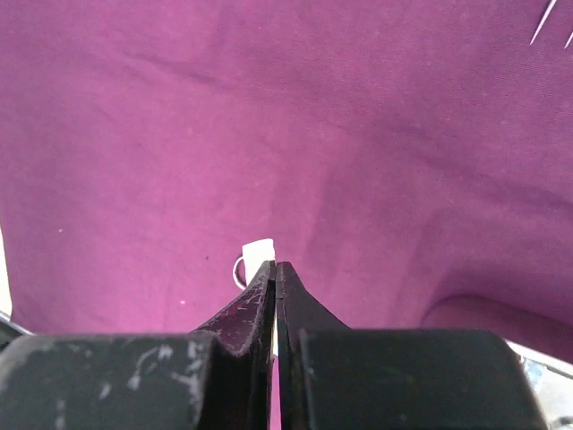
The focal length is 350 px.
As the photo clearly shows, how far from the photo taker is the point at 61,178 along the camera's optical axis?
28.5 centimetres

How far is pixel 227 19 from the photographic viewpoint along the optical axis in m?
0.186

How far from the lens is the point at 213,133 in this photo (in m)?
0.214

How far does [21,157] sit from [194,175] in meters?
0.179

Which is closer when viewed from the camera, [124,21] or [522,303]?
[522,303]

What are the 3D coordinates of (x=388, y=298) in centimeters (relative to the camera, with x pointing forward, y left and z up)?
(20.8, -6.0, -4.8)

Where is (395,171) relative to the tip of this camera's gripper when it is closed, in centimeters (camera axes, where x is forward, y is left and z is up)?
(3.1, -6.0, 4.4)

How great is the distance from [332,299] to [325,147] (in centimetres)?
9.7

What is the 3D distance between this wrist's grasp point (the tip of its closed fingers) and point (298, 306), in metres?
0.056

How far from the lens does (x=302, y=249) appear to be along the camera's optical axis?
8.64 inches

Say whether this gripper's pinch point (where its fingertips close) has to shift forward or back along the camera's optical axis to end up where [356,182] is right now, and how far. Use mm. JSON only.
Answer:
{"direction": "forward", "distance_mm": 41}

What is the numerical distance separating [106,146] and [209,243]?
0.103 meters

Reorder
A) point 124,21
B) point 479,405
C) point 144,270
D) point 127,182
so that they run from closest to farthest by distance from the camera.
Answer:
point 479,405, point 124,21, point 127,182, point 144,270

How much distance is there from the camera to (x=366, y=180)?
0.615ft

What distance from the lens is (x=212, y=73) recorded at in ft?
0.656

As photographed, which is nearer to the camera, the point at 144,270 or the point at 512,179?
the point at 512,179

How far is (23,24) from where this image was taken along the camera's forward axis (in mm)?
242

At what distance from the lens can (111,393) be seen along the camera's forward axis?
3.0 centimetres

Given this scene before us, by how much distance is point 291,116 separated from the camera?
0.627 feet

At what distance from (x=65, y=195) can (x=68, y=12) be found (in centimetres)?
13.9

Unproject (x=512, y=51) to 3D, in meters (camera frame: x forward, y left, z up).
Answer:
(0.144, -0.094, 0.069)

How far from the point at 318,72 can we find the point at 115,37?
0.441ft

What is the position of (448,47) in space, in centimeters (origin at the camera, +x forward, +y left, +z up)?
(15.2, -7.1, 7.5)

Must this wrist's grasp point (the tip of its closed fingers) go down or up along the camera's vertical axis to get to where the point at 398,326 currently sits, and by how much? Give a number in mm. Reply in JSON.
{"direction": "down", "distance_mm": 46}

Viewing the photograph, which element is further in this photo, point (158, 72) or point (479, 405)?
point (158, 72)

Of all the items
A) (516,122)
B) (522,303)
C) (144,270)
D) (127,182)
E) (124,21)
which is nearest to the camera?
(516,122)

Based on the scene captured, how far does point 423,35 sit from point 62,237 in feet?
1.063
